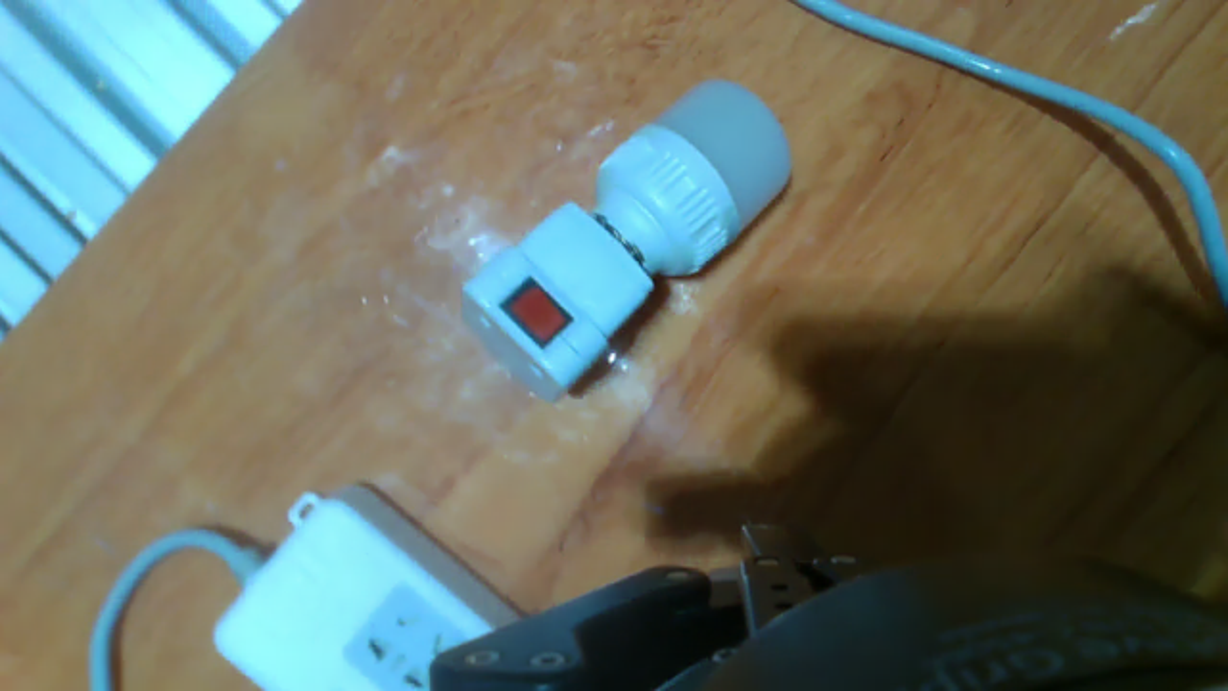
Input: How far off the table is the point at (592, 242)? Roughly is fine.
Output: 66 mm.
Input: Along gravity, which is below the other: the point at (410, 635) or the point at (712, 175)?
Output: The point at (410, 635).
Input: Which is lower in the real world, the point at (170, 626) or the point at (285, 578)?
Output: The point at (170, 626).
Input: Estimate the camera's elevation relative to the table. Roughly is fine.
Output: 331 mm.
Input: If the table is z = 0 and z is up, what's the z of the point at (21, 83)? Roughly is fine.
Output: 0 mm.
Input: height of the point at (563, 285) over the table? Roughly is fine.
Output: 73 mm.
